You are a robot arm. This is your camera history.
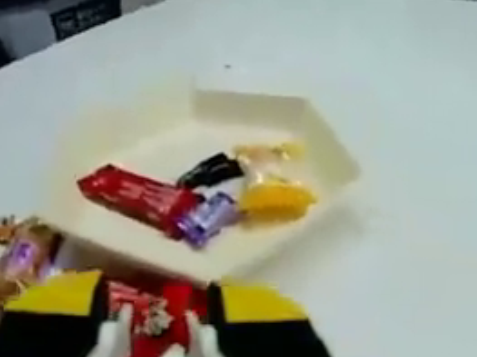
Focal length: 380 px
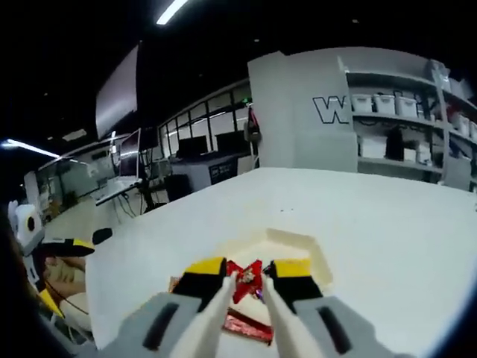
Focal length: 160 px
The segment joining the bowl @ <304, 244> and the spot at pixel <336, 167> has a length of 32 in.
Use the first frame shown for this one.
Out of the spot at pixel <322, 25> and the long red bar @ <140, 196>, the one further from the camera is the spot at pixel <322, 25>.
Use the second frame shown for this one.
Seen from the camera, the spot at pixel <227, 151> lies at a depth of 118 in.
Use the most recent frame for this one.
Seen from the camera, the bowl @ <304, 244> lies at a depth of 11 in.
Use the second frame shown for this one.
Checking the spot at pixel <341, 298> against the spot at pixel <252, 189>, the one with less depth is the spot at pixel <341, 298>.
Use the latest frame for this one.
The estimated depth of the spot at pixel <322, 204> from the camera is 19 in.
